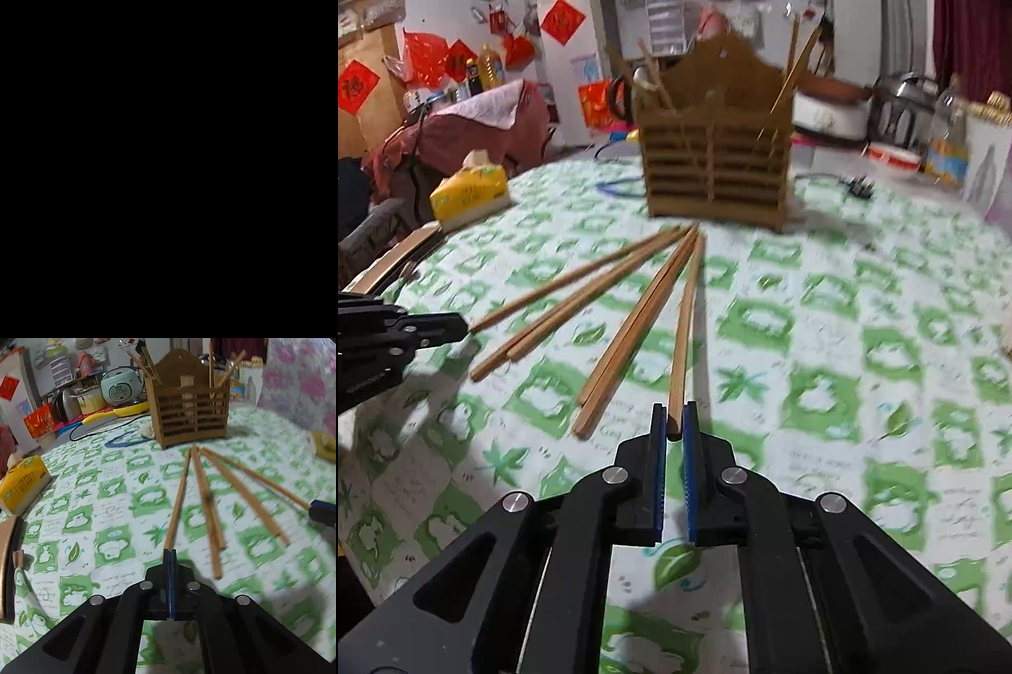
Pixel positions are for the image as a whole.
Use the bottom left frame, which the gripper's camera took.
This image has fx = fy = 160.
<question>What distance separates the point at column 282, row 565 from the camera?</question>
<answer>about 11 cm</answer>
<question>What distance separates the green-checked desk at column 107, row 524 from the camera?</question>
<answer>about 17 cm</answer>
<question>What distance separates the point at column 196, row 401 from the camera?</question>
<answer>about 23 cm</answer>
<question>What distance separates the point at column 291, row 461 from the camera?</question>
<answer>about 23 cm</answer>
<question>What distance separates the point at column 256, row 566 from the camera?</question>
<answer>about 12 cm</answer>
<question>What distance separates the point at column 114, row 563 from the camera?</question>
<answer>about 14 cm</answer>
